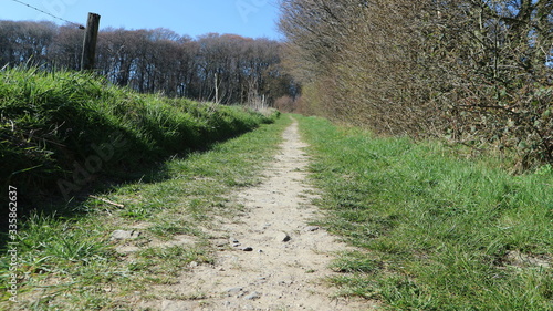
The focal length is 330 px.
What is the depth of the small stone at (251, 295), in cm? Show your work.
Endpoints: (243, 296), (260, 296)
Real size: about 8.2 cm
Apparent size = 260 - 243 = 17 px
Depth = focal length * real size / apparent size = 330 * 8.2 / 17 = 159.2 cm
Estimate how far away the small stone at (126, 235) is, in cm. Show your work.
Endpoints: (111, 234), (139, 234)
Real size: about 19.7 cm
Apparent size = 139 - 111 = 28 px
Depth = focal length * real size / apparent size = 330 * 19.7 / 28 = 232.2 cm
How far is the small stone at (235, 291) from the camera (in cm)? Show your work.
Endpoints: (227, 292), (243, 289)
Real size: about 8.2 cm
Apparent size = sqrt((243 - 227)^2 + (292 - 289)^2) = 16 px
Depth = focal length * real size / apparent size = 330 * 8.2 / 16 = 169.1 cm
